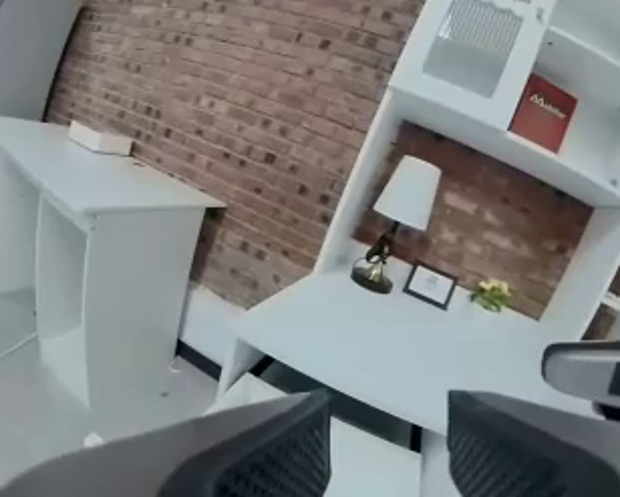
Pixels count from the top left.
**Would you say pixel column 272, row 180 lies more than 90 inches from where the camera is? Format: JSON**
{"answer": false}

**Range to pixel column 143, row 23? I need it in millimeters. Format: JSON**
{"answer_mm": 1344}

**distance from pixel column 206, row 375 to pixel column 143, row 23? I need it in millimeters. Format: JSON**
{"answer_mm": 1778}

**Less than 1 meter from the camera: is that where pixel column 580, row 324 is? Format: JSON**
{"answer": true}

